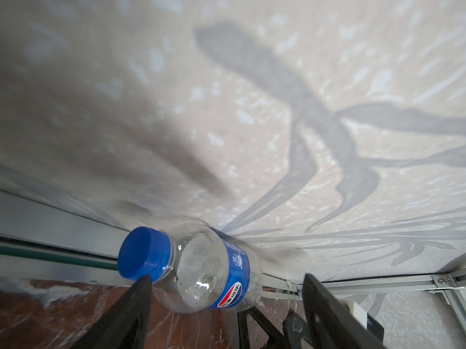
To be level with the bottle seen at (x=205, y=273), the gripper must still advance 3.0 centimetres.
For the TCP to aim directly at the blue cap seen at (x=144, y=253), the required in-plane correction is 4.2 centimetres left and 0.6 centimetres up.
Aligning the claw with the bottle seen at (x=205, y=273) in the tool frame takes 1.3 centimetres left and 2.9 centimetres down.
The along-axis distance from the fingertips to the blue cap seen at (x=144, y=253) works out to 1.4 centimetres.
